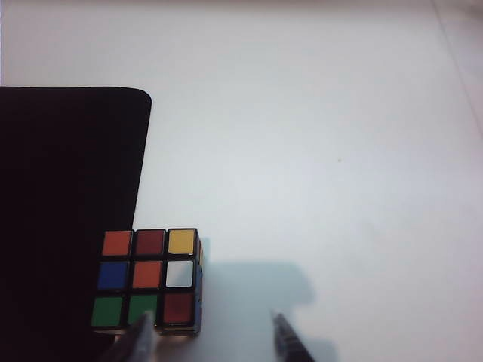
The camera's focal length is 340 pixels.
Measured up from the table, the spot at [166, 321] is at 2 in.
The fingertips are 6 in off the table.
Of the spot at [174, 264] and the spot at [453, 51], the spot at [174, 264] is higher.
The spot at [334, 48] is 0 in above the table.
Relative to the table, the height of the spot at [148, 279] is 2 in.
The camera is 10 in above the table.
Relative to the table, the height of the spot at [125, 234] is 2 in.
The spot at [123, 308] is 2 in above the table.
